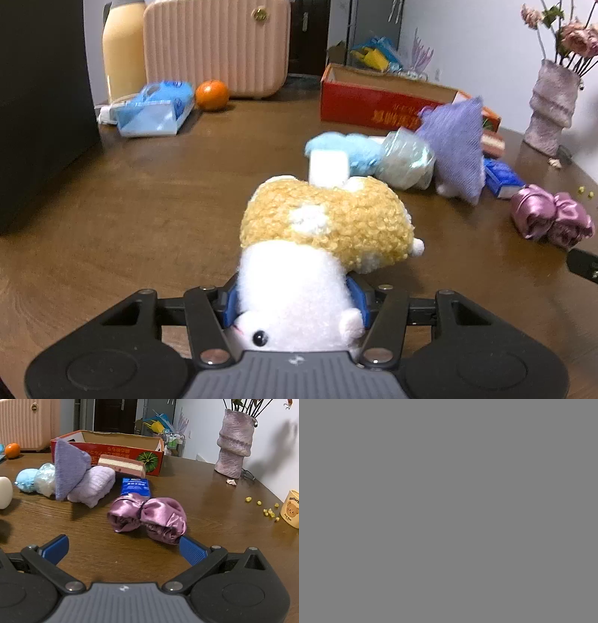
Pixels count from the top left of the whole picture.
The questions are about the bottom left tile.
2.2 cm: is the lavender towel at 95,487 wider than that?
=> yes
Of the two, the purple satin scrunchie at 147,516 and the blue packet at 135,487, which one is farther back? Answer in a sentence.
=> The blue packet is farther.
quick check: the pink sponge block at 121,465 or the pink suitcase at 23,420 closer to cam? Answer in a sentence.
=> The pink sponge block is the nearer one.
